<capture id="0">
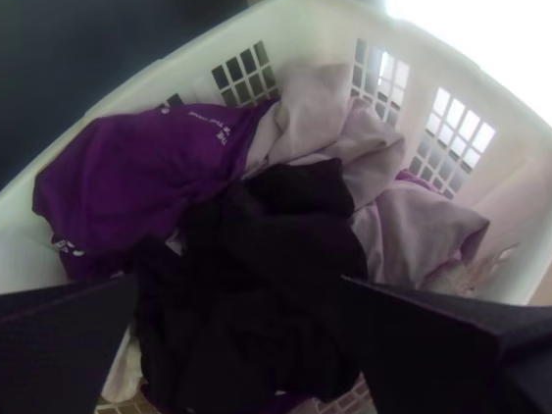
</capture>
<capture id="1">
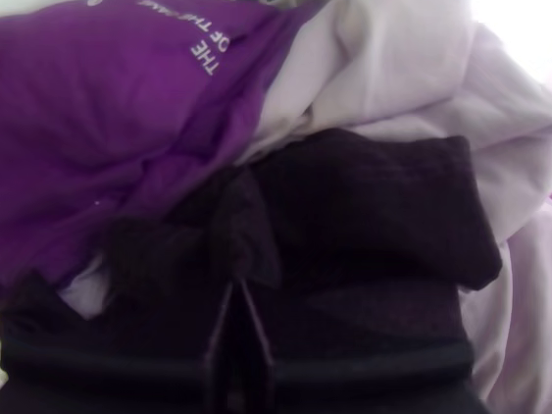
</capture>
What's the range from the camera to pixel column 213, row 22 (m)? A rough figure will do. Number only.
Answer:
0.14
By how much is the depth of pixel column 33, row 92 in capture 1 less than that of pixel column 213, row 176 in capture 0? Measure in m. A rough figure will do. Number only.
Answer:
0.24
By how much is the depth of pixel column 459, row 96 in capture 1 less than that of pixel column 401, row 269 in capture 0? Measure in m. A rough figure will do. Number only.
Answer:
0.18
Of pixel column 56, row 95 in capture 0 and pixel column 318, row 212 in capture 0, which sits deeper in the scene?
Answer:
pixel column 56, row 95 in capture 0
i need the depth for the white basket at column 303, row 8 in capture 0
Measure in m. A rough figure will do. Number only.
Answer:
0.38
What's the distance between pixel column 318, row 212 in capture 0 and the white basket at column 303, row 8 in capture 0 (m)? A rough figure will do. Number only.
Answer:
0.26
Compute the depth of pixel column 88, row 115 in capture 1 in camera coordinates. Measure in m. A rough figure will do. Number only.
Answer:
0.11
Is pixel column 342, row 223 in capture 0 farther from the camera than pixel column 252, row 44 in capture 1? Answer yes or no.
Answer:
yes
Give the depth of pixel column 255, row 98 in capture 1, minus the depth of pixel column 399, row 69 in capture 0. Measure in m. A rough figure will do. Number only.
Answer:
-0.21
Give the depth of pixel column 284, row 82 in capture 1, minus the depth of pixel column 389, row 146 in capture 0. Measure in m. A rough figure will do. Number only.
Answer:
-0.21
